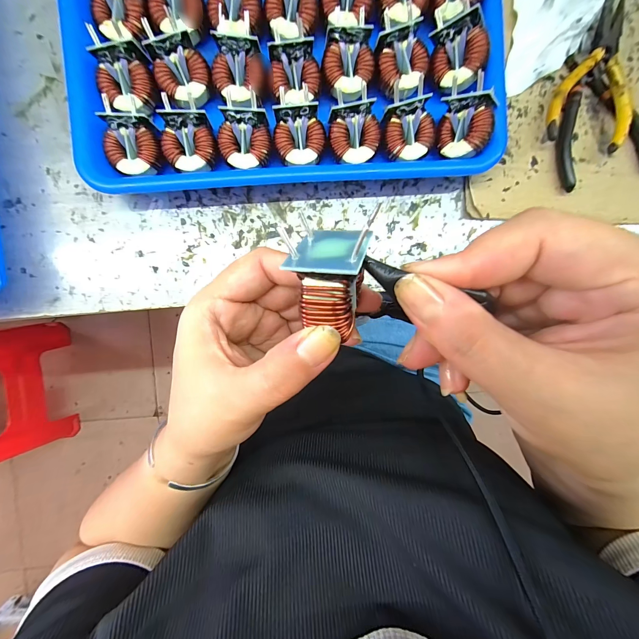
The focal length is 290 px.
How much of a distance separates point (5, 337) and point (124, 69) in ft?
3.355

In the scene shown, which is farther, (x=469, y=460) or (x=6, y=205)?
(x=6, y=205)

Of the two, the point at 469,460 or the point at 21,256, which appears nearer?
the point at 469,460

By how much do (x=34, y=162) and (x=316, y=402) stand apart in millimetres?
325

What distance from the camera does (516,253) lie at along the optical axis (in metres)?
0.090

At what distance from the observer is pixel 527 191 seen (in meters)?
0.255

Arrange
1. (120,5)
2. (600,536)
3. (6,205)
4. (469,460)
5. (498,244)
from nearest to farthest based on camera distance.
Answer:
(498,244) < (469,460) < (600,536) < (120,5) < (6,205)

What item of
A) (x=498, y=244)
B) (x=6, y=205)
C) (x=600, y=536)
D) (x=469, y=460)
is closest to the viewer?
(x=498, y=244)

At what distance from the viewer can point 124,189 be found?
0.728 feet

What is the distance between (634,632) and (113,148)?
404 millimetres

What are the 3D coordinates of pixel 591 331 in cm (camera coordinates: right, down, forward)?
(8.5, 0.4, 9.1)

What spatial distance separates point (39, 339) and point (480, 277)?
4.075 ft

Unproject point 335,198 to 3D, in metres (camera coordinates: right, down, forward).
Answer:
(0.014, -0.106, 0.254)

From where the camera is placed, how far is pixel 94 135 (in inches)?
8.75

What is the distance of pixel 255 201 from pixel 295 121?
0.224 ft

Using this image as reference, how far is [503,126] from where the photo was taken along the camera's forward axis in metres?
0.230

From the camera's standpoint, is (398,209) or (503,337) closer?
(503,337)

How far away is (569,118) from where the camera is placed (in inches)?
9.76

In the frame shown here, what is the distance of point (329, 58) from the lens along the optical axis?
22.7 centimetres

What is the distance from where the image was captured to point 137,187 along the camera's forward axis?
0.224m

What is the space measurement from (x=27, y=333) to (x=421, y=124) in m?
1.197

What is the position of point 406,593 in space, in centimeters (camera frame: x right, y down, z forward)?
(4.4, 13.9, 14.6)

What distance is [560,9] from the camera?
0.243 meters
